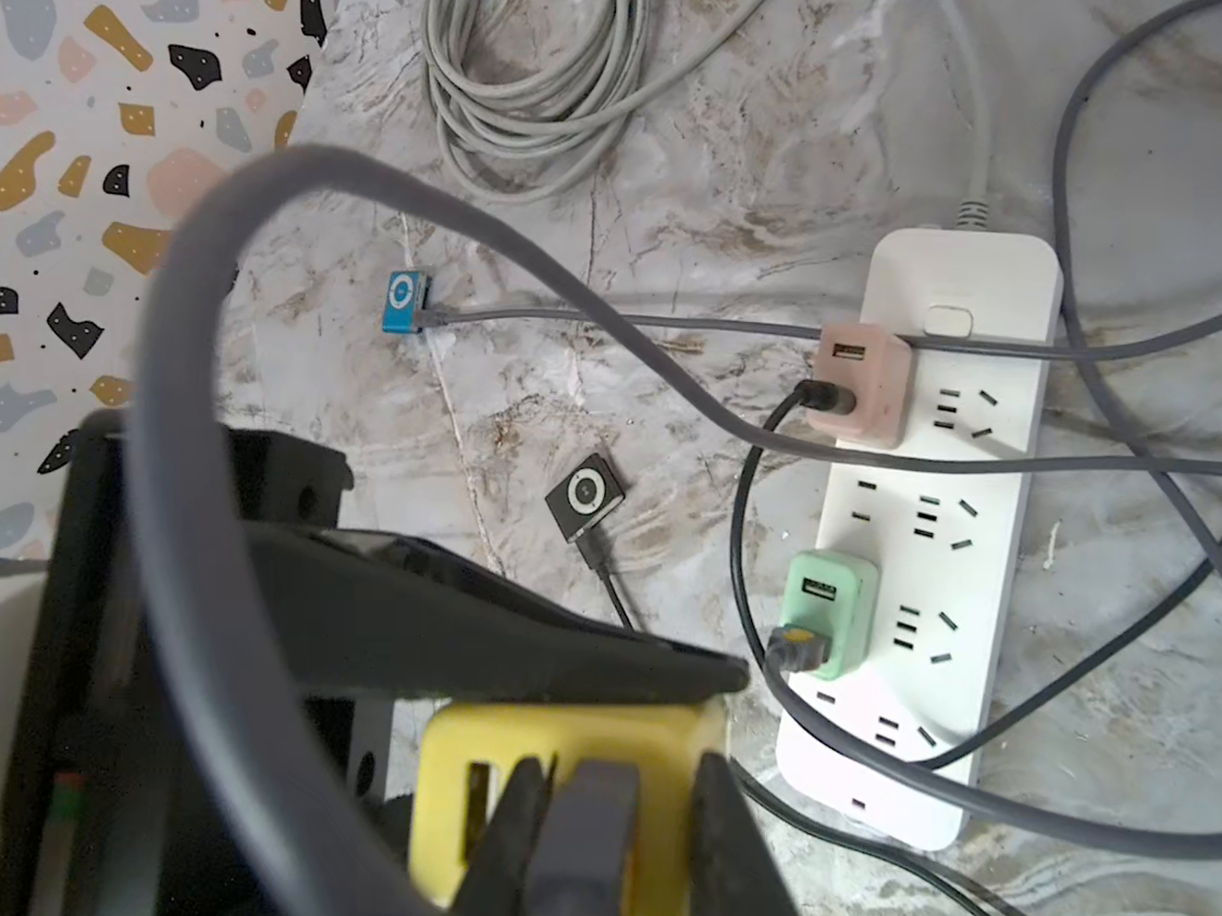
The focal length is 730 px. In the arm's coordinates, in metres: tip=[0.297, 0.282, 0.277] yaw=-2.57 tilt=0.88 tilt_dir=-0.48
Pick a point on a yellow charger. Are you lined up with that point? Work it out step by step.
Yellow charger: pixel (553, 738)
Going straight down, the gripper lands at: (928, 664)
Gap right in the image ~ -0.009 m
Gap up in the image ~ 0.006 m (measured in the arm's xy plane; from this camera angle, the point appears below the landing spot)
Image right, in the arm's axes = (cos(yaw), sin(yaw)) = (cos(-2.57), sin(-2.57)) = (-0.841, -0.541)
Image up, in the arm's axes = (-sin(yaw), cos(yaw)) = (0.541, -0.841)
Move = gap right * image right + gap up * image up = -0.009 * (-0.841, -0.541) + 0.006 * (0.541, -0.841) = (0.011, 0.000) m
New position = tip + move = (0.297, 0.282) + (0.011, 0.000) = (0.308, 0.282) m
Length of the move = sqrt(0.011**2 + 0.000**2) = 0.011 m
Lined up (within 0.02 m)? 0.011 < 0.02, so yes
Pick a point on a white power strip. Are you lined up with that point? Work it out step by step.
White power strip: pixel (936, 543)
Going straight down, the gripper lands at: (928, 664)
Gap right in the image ~ 0.007 m
Gap up in the image ~ 0.043 m
Image right, in the arm's axes = (cos(yaw), sin(yaw)) = (cos(-2.57), sin(-2.57)) = (-0.841, -0.541)
Image up, in the arm's axes = (-sin(yaw), cos(yaw)) = (0.541, -0.841)
Move = gap right * image right + gap up * image up = 0.007 * (-0.841, -0.541) + 0.043 * (0.541, -0.841) = (0.017, -0.040) m
New position = tip + move = (0.297, 0.282) + (0.017, -0.040) = (0.314, 0.242) m
Length of the move = sqrt(0.017**2 + (-0.040)**2) = 0.043 m
Lined up (within 0.02 m)? 0.043 >= 0.02, so no
